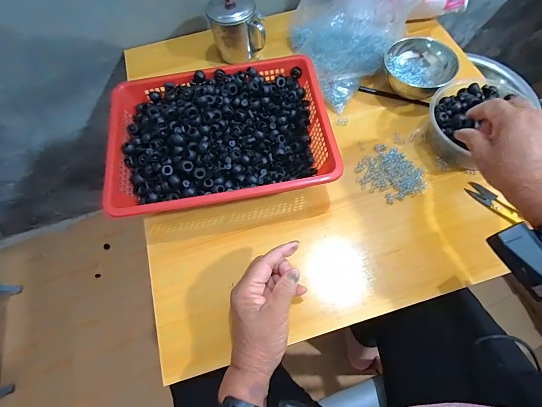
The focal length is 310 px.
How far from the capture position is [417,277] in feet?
1.318

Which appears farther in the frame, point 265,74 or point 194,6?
point 194,6

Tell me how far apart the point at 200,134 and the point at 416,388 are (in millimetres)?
430

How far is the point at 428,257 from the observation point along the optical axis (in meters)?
0.409

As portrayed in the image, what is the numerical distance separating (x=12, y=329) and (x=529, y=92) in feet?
4.551

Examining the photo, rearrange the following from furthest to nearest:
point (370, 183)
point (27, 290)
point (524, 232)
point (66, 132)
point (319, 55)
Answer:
point (27, 290), point (66, 132), point (319, 55), point (370, 183), point (524, 232)

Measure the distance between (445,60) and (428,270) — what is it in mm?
330

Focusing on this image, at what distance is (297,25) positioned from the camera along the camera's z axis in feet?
1.877

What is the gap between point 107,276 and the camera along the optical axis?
37.37 inches

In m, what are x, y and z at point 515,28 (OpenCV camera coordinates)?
(0.708, -0.507, 0.898)

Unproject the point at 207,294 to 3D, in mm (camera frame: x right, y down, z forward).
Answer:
(-81, 116, 400)

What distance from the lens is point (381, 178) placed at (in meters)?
0.456

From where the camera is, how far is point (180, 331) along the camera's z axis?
38.1cm

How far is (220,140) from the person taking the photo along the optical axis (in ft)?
1.452

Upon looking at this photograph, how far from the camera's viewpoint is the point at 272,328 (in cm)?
32.3

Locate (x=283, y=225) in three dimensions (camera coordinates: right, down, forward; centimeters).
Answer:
(1.8, 3.1, 44.3)

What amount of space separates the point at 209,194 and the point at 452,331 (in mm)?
363

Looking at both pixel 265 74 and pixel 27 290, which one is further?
pixel 27 290

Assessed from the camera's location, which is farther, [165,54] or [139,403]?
[139,403]

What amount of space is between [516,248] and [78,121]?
0.839 metres

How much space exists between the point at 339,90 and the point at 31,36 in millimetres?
582

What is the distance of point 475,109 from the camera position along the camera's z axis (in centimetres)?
37.6

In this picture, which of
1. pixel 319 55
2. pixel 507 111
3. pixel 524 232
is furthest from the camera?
pixel 319 55
